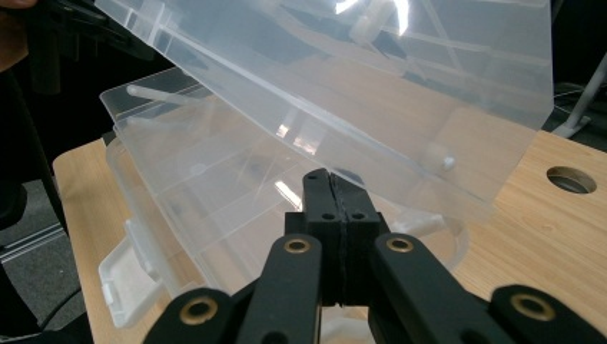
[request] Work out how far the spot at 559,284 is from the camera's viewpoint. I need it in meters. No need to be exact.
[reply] approx. 0.28 m
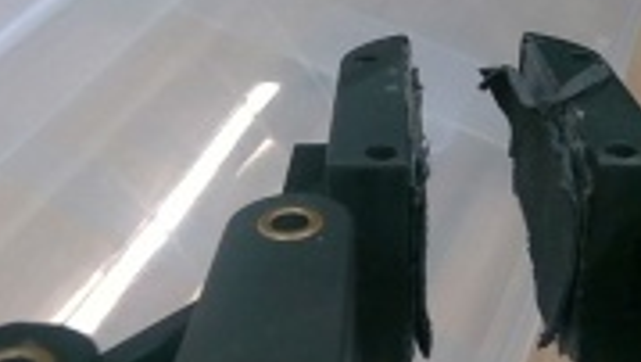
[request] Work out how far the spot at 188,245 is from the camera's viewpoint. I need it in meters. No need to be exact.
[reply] approx. 0.33 m
